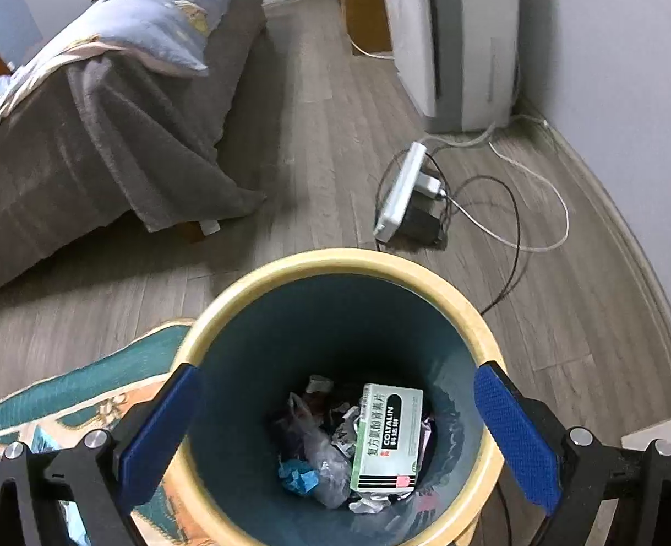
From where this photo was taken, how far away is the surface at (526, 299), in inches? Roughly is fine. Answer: 20 inches
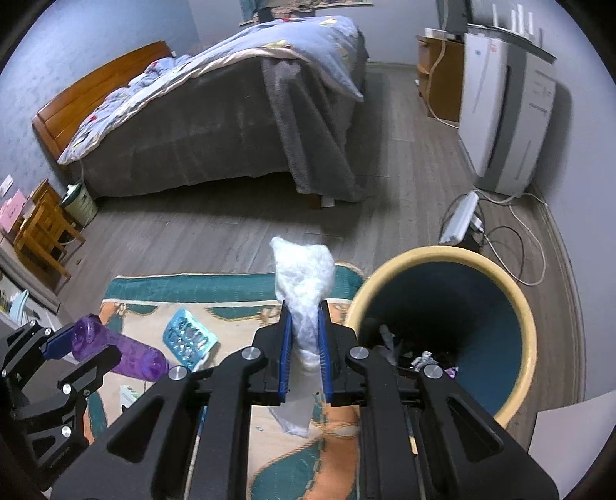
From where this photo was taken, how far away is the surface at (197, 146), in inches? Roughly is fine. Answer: 26 inches
